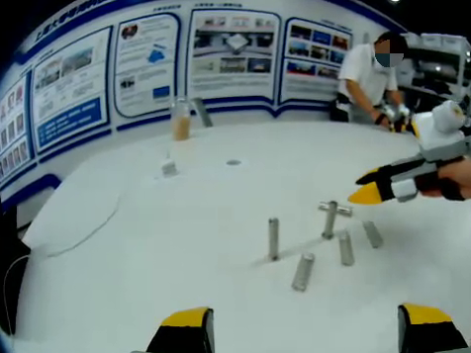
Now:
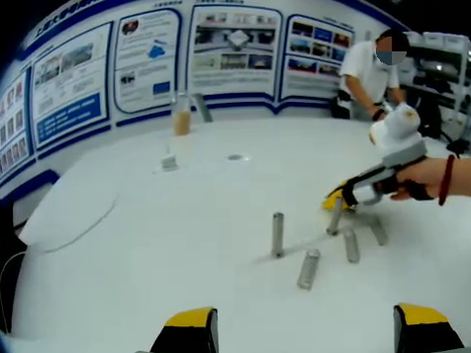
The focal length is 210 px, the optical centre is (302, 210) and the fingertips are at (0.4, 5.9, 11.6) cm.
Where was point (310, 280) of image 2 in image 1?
[304, 282]
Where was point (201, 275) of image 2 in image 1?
[199, 278]
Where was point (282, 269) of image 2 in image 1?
[277, 272]
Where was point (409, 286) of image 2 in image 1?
[404, 287]
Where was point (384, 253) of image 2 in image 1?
[378, 256]
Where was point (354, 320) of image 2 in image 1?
[348, 321]
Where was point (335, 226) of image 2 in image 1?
[330, 230]
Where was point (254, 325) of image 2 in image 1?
[250, 326]
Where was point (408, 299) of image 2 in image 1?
[408, 299]
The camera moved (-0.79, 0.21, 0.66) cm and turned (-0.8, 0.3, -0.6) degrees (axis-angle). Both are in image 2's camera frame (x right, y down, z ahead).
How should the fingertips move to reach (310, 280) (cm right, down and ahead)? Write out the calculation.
Same point in image 1: (304, 282)
Lens distortion: small
Corrected for the turn = (304, 282) rotated by (0.8, -0.3, 0.6) degrees = (302, 279)
Parallax in x = 302 - 310 = -8 px, too small to triangulate
Estimated depth: about 22.1 cm
Right of the camera: about 0.9 cm
Down from the camera: about 7.6 cm
From the fingertips = (right, down, depth) - fingertips = (0.9, 7.6, 22.1) - (0.4, 5.9, 11.6) = (0.5, 1.7, 10.5) cm
Would the fingertips close on that exact spot? no
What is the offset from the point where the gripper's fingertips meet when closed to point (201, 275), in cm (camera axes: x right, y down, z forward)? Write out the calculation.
Same point in image 1: (199, 278)
Lens distortion: too large to triangulate
Estimated depth: about 20.9 cm
Right of the camera: about -11.3 cm
Down from the camera: about 7.3 cm
From the fingertips = (right, down, depth) - fingertips = (-11.3, 7.3, 20.9) - (0.4, 5.9, 11.6) = (-11.7, 1.4, 9.3) cm
Would the fingertips close on that exact spot? no
